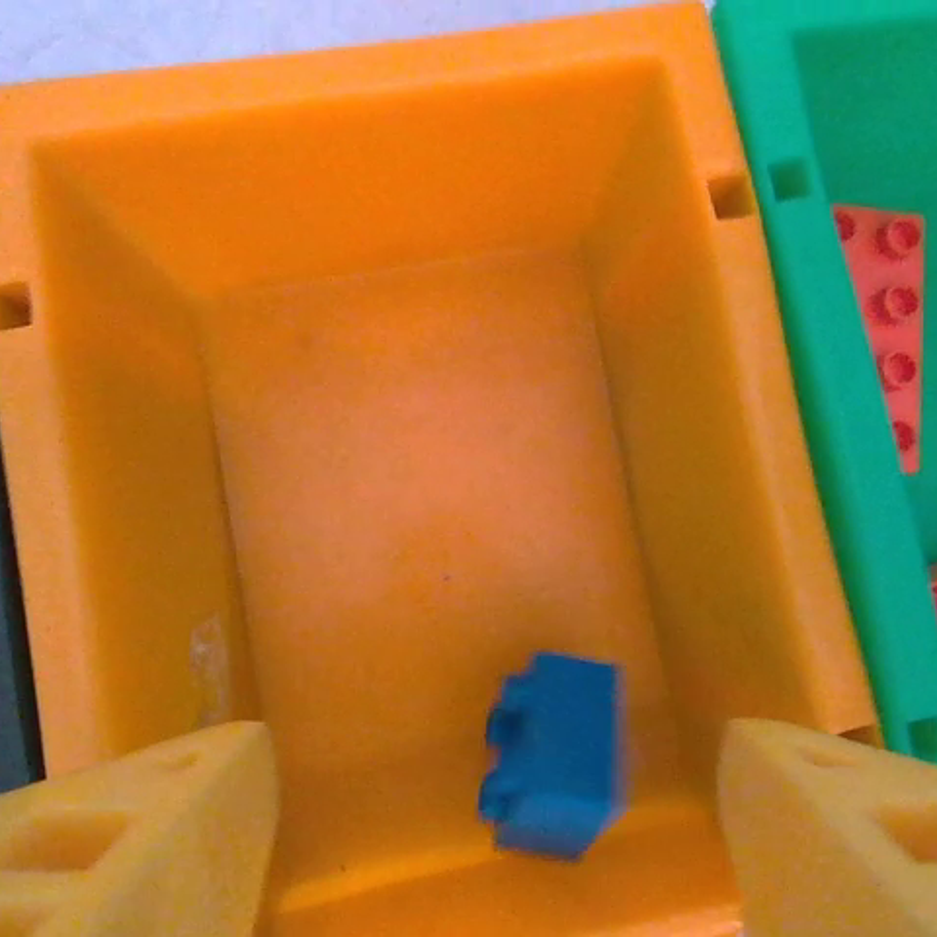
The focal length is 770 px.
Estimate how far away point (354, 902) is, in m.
0.17
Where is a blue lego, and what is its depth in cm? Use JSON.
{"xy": [551, 791], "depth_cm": 14.7}
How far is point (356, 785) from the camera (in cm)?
18.2
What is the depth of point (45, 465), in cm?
11.1
